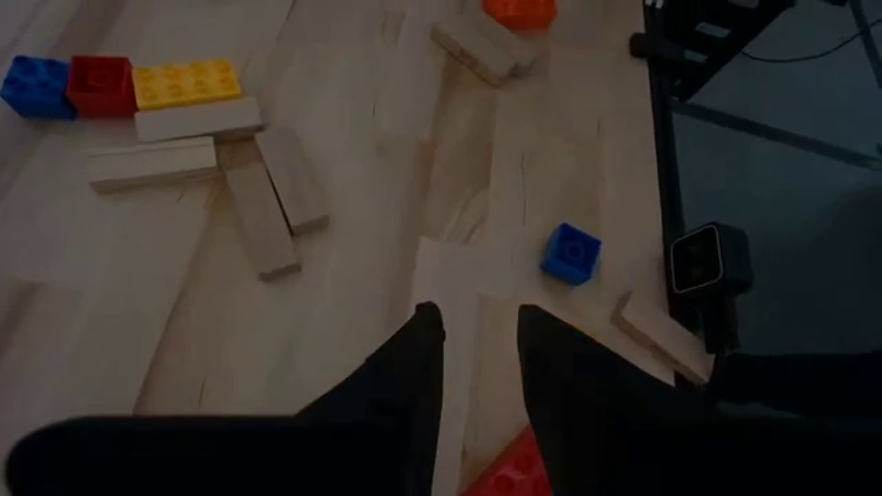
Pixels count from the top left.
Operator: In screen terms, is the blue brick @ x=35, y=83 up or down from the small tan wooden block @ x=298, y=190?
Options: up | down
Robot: up
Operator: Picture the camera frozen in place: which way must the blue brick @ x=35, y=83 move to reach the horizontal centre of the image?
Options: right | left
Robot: right
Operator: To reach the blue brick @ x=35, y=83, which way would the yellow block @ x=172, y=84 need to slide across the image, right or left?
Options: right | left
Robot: left
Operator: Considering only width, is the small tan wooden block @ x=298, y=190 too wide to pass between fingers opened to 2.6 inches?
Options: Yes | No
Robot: No
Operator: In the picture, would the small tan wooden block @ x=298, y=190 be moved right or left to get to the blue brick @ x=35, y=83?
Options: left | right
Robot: left
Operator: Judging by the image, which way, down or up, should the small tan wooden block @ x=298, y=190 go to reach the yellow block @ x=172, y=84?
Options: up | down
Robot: up
